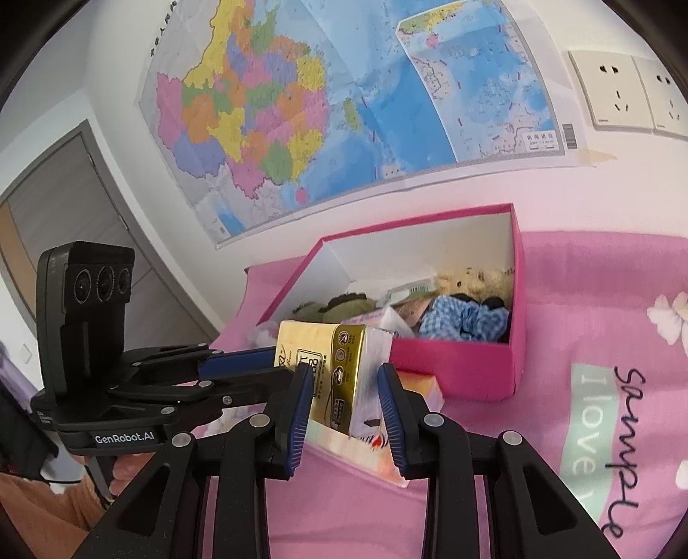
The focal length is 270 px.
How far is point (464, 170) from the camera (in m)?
0.262
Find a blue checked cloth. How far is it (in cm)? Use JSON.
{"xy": [452, 319], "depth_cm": 21.3}
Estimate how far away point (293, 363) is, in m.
0.140
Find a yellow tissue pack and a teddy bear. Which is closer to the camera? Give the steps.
Yellow tissue pack: pixel (345, 356), depth ≈ 11.7 cm
Teddy bear: pixel (478, 284), depth ≈ 24.8 cm
Compare the depths: 11.7 < 24.8
Answer: yellow tissue pack
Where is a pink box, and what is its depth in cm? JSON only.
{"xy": [376, 259], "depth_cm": 38.3}
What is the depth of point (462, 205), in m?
0.297
